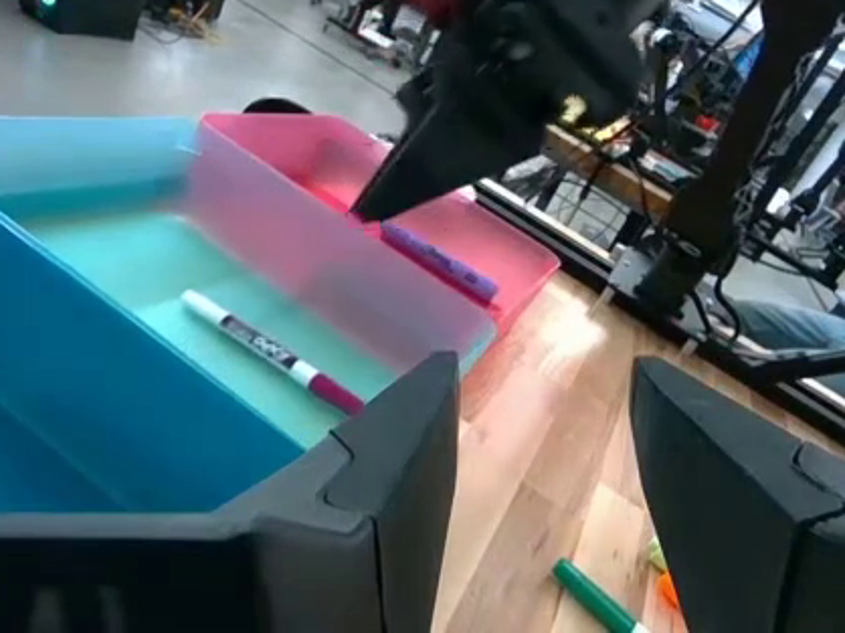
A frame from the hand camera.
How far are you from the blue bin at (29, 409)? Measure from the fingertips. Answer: ~25.1 centimetres.
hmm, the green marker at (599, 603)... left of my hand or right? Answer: Right.
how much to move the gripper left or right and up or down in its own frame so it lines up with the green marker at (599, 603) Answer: Right by 4.0 centimetres / down by 20.6 centimetres.
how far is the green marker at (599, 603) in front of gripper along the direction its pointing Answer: ~15.0 centimetres.
